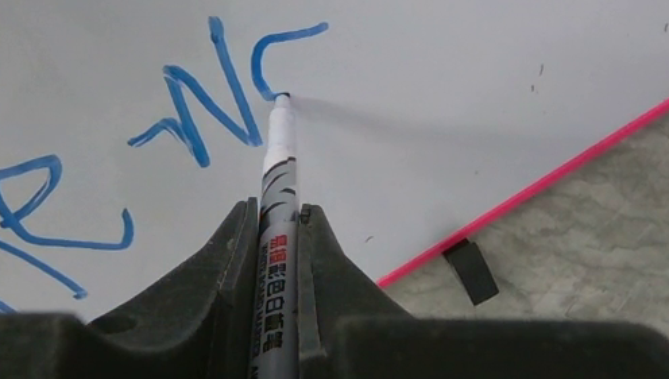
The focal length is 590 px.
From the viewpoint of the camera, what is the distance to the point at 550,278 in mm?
279

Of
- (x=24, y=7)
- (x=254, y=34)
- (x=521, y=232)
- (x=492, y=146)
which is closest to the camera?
(x=24, y=7)

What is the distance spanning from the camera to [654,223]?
272mm

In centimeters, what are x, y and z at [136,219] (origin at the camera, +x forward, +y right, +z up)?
(19.9, -6.8, -1.0)

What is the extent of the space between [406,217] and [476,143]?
42 millimetres

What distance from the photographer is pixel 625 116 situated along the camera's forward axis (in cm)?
24.6

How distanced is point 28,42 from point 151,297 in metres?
0.097

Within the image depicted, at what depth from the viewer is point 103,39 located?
0.152 meters

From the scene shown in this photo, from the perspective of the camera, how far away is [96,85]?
161 millimetres

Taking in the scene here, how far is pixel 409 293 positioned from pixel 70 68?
0.629 ft

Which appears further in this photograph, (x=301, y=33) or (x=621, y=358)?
(x=301, y=33)

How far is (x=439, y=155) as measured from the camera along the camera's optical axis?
22.4 centimetres

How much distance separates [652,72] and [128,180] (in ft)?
0.664

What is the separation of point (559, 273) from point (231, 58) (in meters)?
0.189

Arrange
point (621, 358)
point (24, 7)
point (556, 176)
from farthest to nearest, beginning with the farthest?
1. point (556, 176)
2. point (24, 7)
3. point (621, 358)

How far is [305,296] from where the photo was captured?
0.287 feet

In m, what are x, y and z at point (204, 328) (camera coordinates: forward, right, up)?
(0.073, -0.016, -0.017)

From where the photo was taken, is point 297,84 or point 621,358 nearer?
point 621,358

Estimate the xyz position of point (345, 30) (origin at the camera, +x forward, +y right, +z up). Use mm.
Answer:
(175, 3, 48)

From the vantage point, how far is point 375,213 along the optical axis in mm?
235

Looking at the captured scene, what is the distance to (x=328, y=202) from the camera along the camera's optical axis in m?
0.222

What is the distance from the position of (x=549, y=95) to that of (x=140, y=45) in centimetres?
15.0

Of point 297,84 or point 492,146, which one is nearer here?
point 297,84
